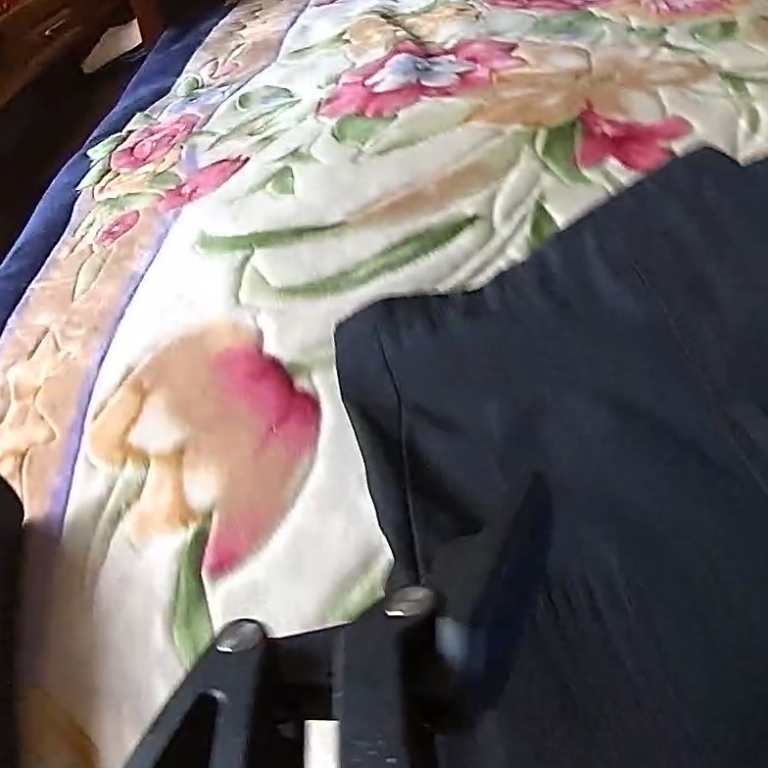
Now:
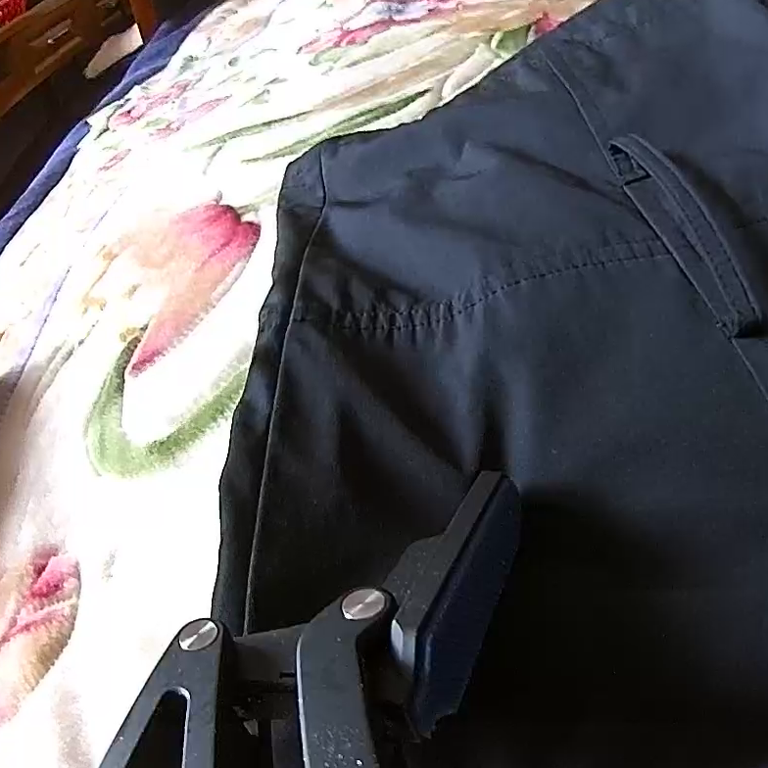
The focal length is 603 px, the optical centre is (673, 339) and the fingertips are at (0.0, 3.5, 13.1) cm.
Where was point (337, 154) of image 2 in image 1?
[400, 337]
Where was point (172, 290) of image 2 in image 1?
[231, 470]
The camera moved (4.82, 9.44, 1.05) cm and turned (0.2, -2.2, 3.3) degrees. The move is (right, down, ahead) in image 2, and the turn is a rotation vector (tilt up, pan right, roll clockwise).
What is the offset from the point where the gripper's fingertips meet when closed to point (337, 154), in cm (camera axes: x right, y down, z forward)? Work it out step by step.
Match in image 1: (400, 337)
Lens distortion: too large to triangulate
Depth ≈ 23.3 cm
Right of the camera ≈ -15.2 cm
Down from the camera ≈ -8.4 cm
Offset = (right, down, depth) - fingertips = (-15.2, -8.4, 23.3) - (0.0, 3.5, 13.1) = (-15.2, -11.9, 10.2) cm
Between the fingers? no
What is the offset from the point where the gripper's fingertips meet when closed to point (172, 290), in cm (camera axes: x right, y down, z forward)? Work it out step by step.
Match in image 1: (231, 470)
Lens distortion: too large to triangulate
Depth ≈ 20.9 cm
Right of the camera ≈ -23.4 cm
Down from the camera ≈ -2.3 cm
Offset = (right, down, depth) - fingertips = (-23.4, -2.3, 20.9) - (0.0, 3.5, 13.1) = (-23.4, -5.8, 7.8) cm
Between the fingers? no
